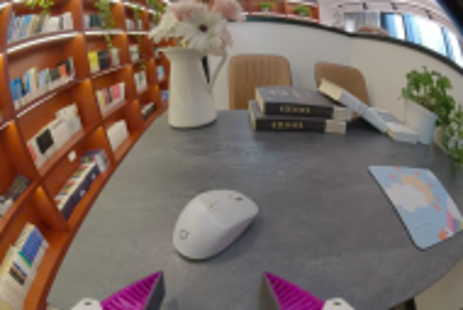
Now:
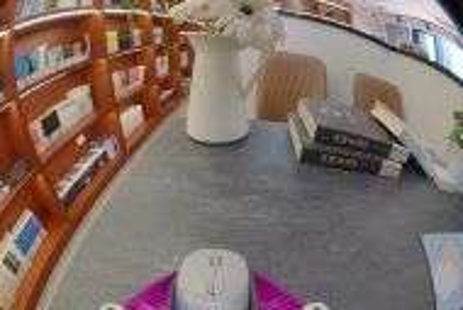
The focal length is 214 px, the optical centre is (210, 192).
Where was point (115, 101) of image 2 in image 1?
[101, 117]
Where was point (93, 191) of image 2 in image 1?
[88, 202]
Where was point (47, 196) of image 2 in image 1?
[47, 209]
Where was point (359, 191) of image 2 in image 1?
[304, 143]
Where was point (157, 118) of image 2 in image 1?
[140, 131]
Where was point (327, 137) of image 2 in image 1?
[274, 109]
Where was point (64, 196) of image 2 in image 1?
[62, 208]
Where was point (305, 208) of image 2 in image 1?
[259, 155]
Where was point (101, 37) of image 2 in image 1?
[83, 59]
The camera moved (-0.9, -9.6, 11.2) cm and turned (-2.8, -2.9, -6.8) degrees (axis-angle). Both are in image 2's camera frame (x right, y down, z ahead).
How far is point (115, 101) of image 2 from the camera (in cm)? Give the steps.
In image 1: (101, 117)
Lens distortion: too large to triangulate
Depth by eye ≈ 146.9 cm
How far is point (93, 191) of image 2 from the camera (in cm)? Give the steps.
In image 1: (88, 202)
Lens distortion: too large to triangulate
Depth by eye ≈ 136.6 cm
